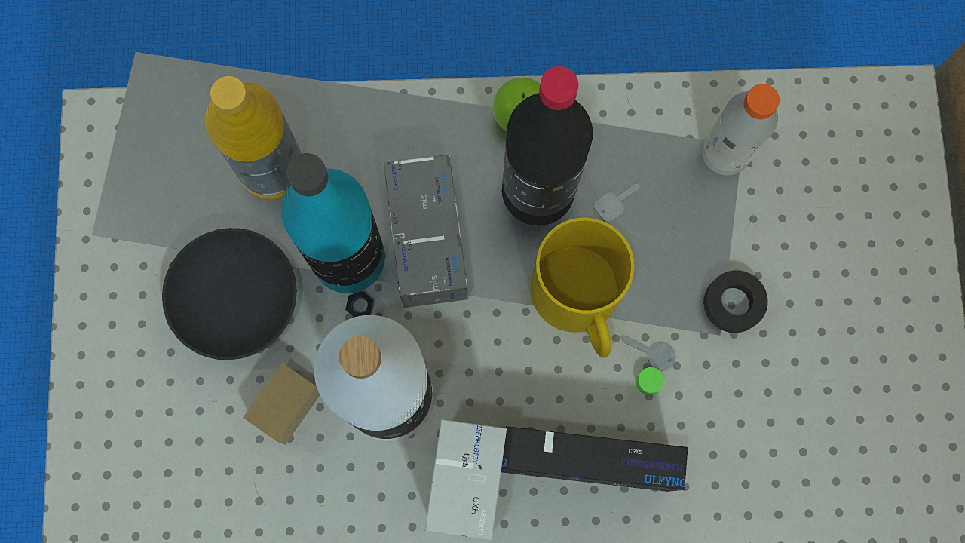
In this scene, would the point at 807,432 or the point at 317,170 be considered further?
the point at 807,432

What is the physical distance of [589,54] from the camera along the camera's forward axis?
2067 mm

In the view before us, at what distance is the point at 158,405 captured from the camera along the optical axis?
1.137 meters

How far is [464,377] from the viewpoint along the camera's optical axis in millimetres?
1145

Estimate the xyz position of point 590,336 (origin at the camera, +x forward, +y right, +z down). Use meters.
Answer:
(1.124, 0.107, 0.064)

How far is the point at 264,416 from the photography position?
1090mm

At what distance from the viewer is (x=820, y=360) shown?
1.152m

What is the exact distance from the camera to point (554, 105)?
35.28 inches

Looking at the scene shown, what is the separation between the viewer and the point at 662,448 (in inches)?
40.84

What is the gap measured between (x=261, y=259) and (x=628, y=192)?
1.261ft

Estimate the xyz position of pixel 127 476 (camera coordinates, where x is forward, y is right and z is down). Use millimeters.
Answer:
(1123, -350, 202)

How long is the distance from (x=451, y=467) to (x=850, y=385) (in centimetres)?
44.2

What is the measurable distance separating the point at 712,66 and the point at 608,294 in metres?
1.029

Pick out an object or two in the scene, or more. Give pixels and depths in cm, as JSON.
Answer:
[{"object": "bottle", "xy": [251, 135], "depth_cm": 101.9}, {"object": "nut", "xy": [354, 299], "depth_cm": 115.0}]

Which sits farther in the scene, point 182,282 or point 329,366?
point 182,282

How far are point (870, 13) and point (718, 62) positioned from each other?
0.298 metres

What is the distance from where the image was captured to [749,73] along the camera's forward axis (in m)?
1.215

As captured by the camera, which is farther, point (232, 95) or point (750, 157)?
point (750, 157)
